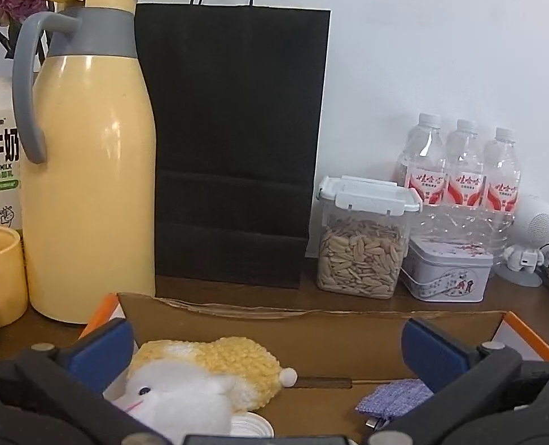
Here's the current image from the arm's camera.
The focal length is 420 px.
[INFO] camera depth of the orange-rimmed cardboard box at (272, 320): 30.8 cm
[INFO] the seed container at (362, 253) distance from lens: 47.9 cm
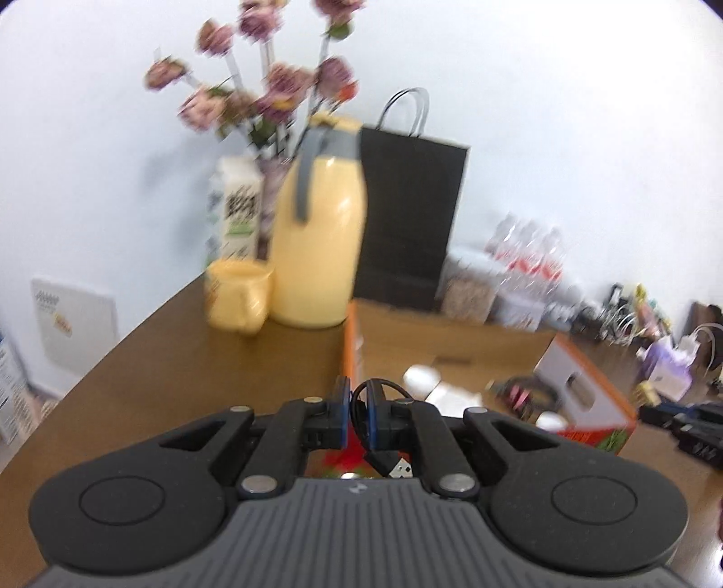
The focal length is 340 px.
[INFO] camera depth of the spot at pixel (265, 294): 46.1 cm
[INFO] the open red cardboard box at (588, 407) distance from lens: 35.3 cm
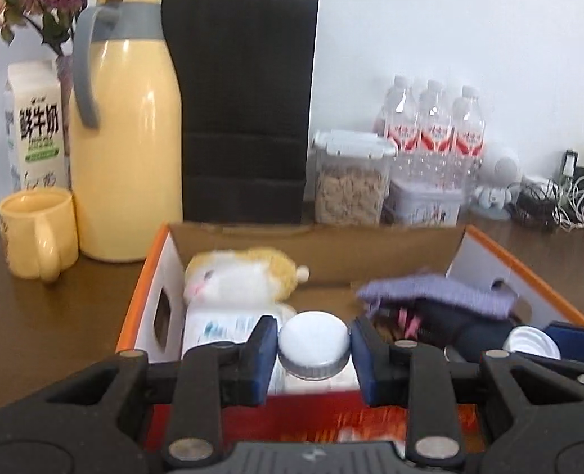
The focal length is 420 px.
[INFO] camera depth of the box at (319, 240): 42.2 cm
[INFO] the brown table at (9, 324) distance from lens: 32.7 cm
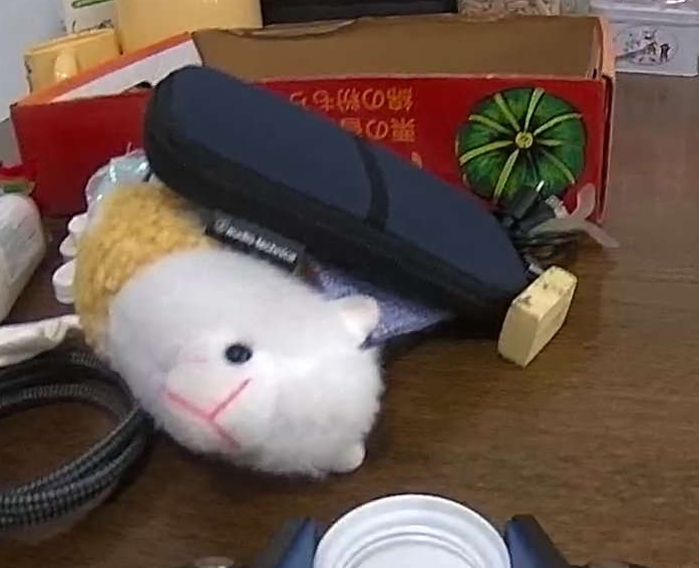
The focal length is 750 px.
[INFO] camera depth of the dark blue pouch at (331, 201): 21.7 cm
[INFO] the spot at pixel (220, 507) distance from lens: 19.8 cm
